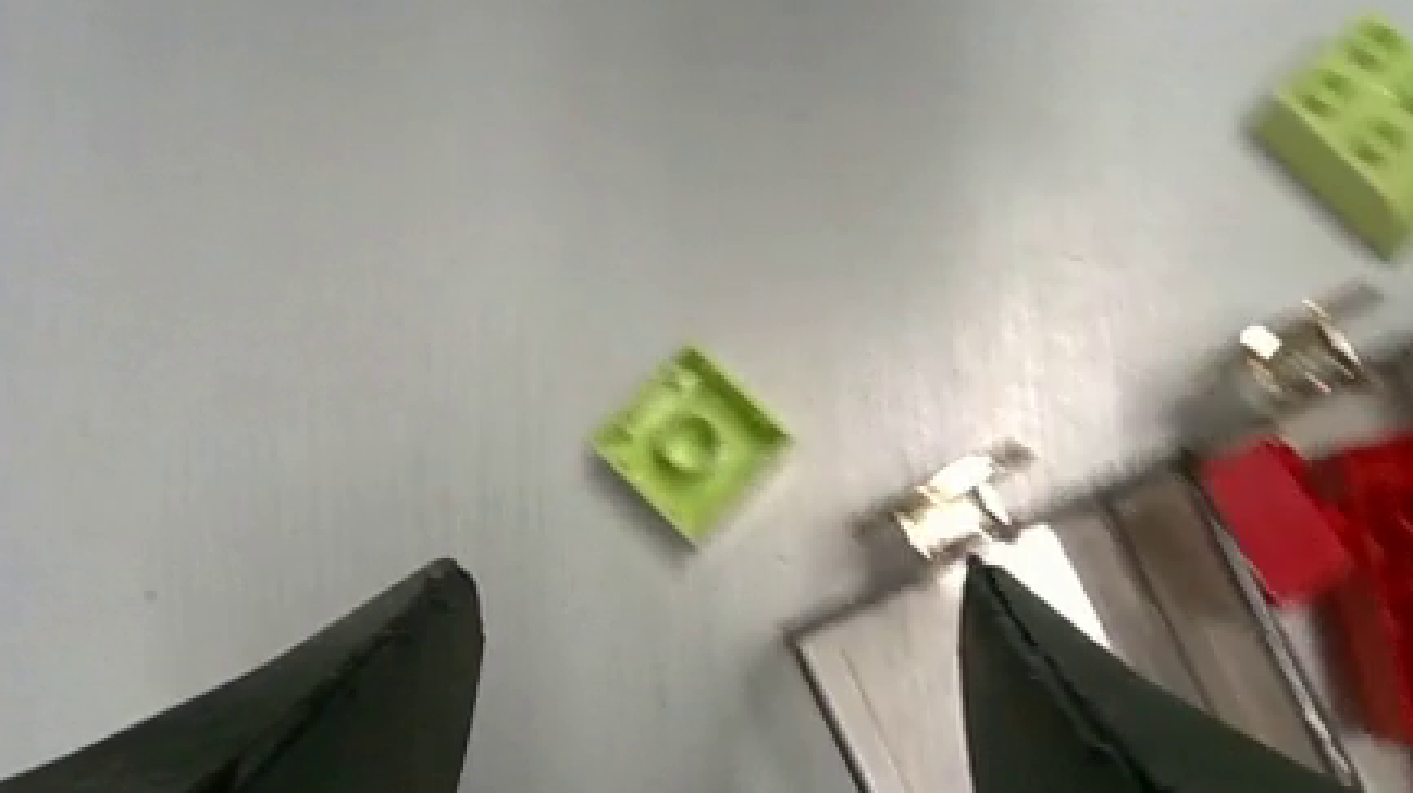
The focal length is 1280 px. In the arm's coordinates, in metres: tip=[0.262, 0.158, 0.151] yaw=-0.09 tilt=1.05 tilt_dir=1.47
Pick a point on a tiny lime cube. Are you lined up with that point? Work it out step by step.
Tiny lime cube: pixel (693, 442)
Where the gripper would land if it went straight down: (727, 630)
Gap right in the image ≈ -0.008 m
Gap up in the image ≈ 0.040 m
Image right, in the arm's axes = (cos(yaw), sin(yaw)) = (cos(-0.09), sin(-0.09)) = (0.996, -0.090)
Image up, in the arm's axes = (-sin(yaw), cos(yaw)) = (0.090, 0.996)
Move = gap right * image right + gap up * image up = -0.008 * (0.996, -0.090) + 0.040 * (0.090, 0.996) = (-0.004, 0.041) m
Goal = tip + move = (0.262, 0.158) + (-0.004, 0.041) = (0.258, 0.199) m
Length of the move = sqrt((-0.004)^2 + 0.041^2) = 0.041 m
Lined up (within 0.02 m)? 0.041 >= 0.02, so no
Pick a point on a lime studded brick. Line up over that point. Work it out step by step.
Lime studded brick: pixel (1368, 125)
Where the gripper would land if it went straight down: (727, 630)
Gap right in the image ≈ 0.141 m
Gap up in the image ≈ 0.111 m
Image right, in the arm's axes = (cos(yaw), sin(yaw)) = (cos(-0.09), sin(-0.09)) = (0.996, -0.090)
Image up, in the arm's axes = (-sin(yaw), cos(yaw)) = (0.090, 0.996)
Move = gap right * image right + gap up * image up = 0.141 * (0.996, -0.090) + 0.111 * (0.090, 0.996) = (0.150, 0.098) m
Goal = tip + move = (0.262, 0.158) + (0.150, 0.098) = (0.412, 0.256) m
Length of the move = sqrt(0.150^2 + 0.098^2) = 0.179 m
Already lined up (within 0.02 m)? 0.179 >= 0.02, so no
